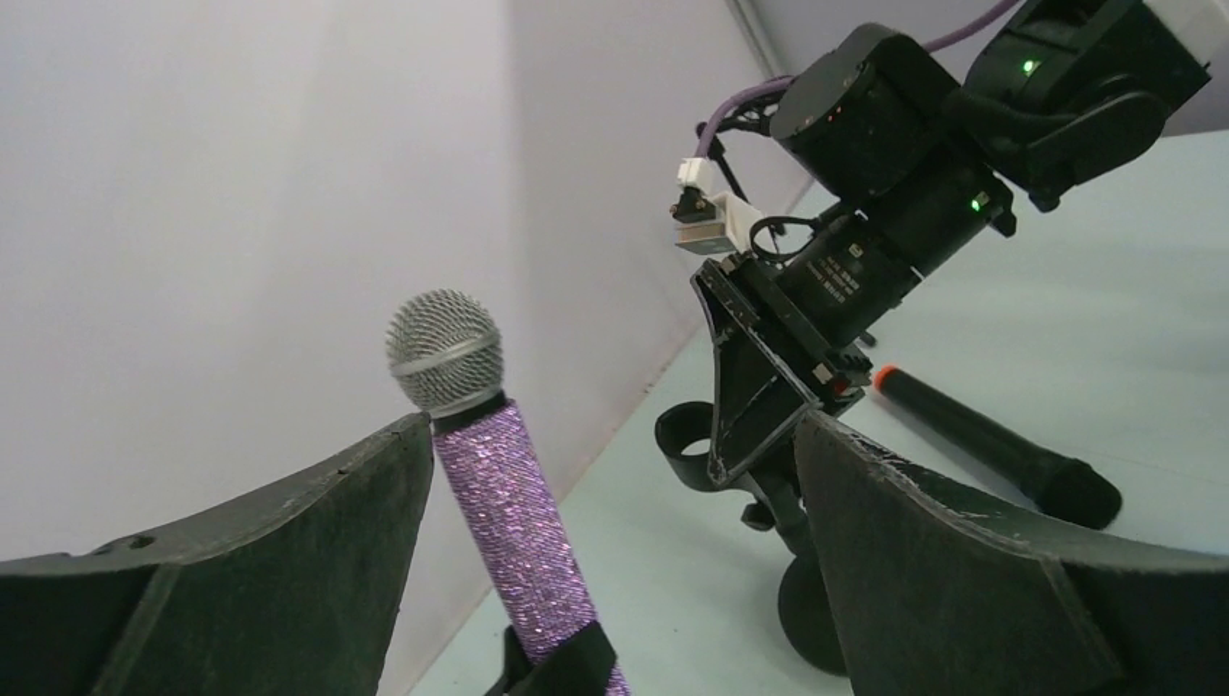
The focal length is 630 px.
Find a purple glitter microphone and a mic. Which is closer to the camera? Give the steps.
Purple glitter microphone: pixel (445, 354), depth ~ 25.8 cm
Mic: pixel (1068, 492), depth ~ 45.8 cm
Comparison: 25.8 < 45.8
Closer: purple glitter microphone
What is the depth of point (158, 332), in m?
0.601
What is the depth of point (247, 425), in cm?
65.4
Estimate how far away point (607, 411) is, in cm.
91.4
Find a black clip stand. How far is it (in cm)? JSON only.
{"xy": [590, 653], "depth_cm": 28.5}
